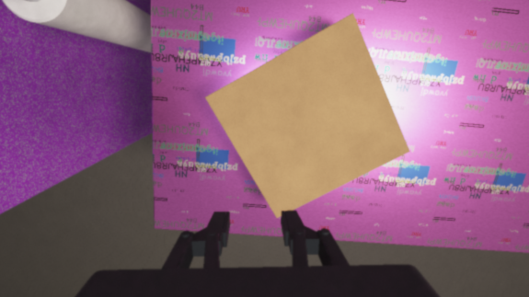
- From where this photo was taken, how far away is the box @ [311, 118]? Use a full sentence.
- In this image, the depth of the box is roughly 335 mm.
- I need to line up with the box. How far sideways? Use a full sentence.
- The lateral shift required before the jaws line up with the box is 74 mm right.
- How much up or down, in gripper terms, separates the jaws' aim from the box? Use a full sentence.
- According to the wrist camera, the box sits relative to the claw's center line at 38 mm up.
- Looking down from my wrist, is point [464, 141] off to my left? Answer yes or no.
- no
